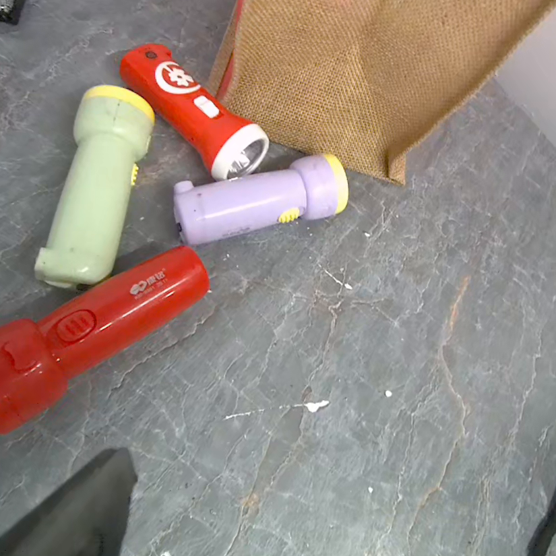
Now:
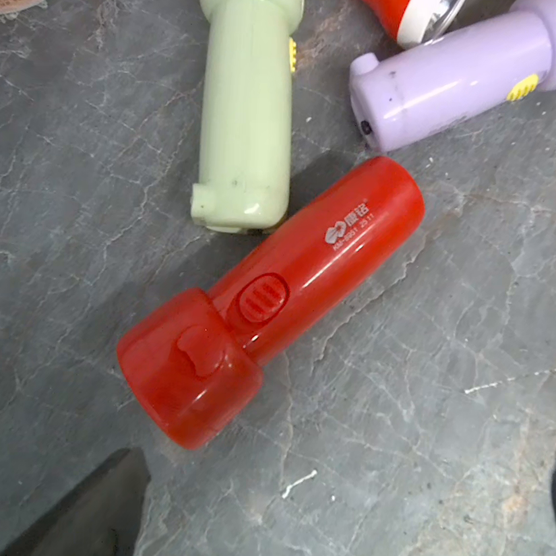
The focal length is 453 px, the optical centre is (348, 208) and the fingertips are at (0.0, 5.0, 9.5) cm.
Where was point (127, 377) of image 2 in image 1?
out of view
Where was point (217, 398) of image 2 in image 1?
[29, 393]
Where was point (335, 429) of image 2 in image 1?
[119, 440]
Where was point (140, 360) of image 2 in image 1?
out of view
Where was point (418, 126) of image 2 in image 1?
[213, 230]
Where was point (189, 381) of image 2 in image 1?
[8, 372]
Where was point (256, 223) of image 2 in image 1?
[83, 279]
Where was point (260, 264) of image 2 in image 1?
[79, 304]
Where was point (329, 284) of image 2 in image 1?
[129, 323]
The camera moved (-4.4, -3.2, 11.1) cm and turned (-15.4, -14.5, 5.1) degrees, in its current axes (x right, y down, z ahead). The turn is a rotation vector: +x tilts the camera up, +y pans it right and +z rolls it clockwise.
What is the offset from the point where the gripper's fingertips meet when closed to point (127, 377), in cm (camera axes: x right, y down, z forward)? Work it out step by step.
In image 1: out of view, so can't triangulate
Depth ≈ 14.3 cm
Right of the camera ≈ -7.0 cm
Down from the camera ≈ 5.0 cm
Offset = (right, down, depth) - fingertips = (-7.0, 5.0, 14.3) - (0.0, 5.0, 9.5) = (-7.0, 0.0, 4.8) cm
Would closing now pinch that exact spot? no
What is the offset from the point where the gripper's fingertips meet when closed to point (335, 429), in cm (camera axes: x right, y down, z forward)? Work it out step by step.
In image 1: (119, 440)
Lens distortion: small
With the camera's turn undone = (119, 440) rotated by (15.4, 14.5, -5.1) degrees = (276, 301)
Disparity in y = 301 - 429 = -128 px
Pixels from centre = 301 - 208 = 93 px
Depth = (focal length * move down - pixels from centre * move ahead) / disparity = (453 * (-3.2) - 93 * 11.1) / (-128) = (-1449.6 - 1032.3) / (-128) = -2481.9 / (-128) = 19.4 cm
Right of the camera ≈ -0.6 cm
Down from the camera ≈ 8.9 cm
Offset = (right, down, depth) - fingertips = (-0.6, 8.9, 19.4) - (0.0, 5.0, 9.5) = (-0.6, 3.9, 9.9) cm
Would closing now pinch that exact spot? no
